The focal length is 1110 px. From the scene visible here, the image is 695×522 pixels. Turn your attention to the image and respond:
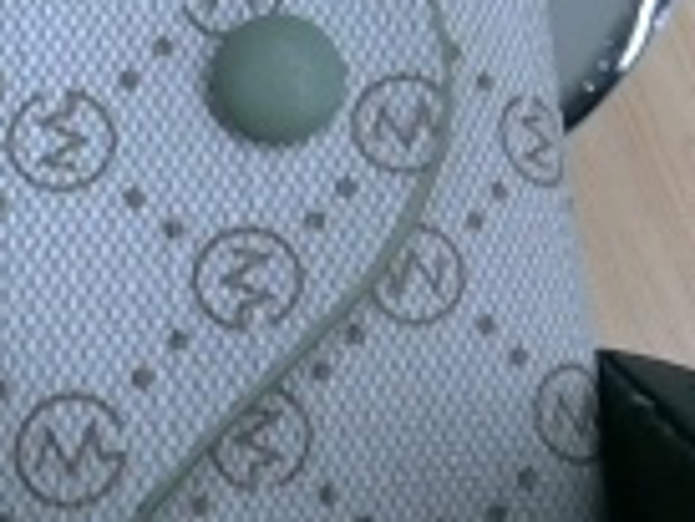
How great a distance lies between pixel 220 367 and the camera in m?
0.084

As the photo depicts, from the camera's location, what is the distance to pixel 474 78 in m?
0.093

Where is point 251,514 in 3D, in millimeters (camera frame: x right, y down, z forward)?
(-7, 19, 83)

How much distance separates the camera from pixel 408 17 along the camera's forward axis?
9.2 cm

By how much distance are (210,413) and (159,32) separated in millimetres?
30

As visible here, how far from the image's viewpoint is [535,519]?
0.293 ft

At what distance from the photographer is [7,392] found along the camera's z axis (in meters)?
0.080

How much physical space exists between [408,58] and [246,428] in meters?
0.032

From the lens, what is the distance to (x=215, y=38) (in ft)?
0.289

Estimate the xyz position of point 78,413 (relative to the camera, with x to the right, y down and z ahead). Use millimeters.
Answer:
(-20, 11, 81)

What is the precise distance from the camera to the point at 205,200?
8.6 centimetres

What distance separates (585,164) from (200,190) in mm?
202

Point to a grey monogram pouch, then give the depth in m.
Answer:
(240,179), 0.087 m

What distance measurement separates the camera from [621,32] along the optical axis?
0.487ft

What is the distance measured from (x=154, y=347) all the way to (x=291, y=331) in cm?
1.1
